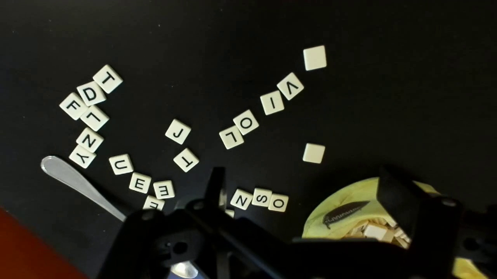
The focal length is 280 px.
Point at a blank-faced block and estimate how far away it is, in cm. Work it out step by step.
Location: (314, 152)
Edge pixels: (304, 151), (323, 155)
Size in the image = sqrt((323 - 304)^2 + (155 - 151)^2) = 19 px
True size ≈ 2.0 cm
Depth = focal length * true size / size in the image = 280 * 2.0 / 19 = 29.5 cm
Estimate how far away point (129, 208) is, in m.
0.305
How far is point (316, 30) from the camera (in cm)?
25.0
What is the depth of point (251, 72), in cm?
26.0
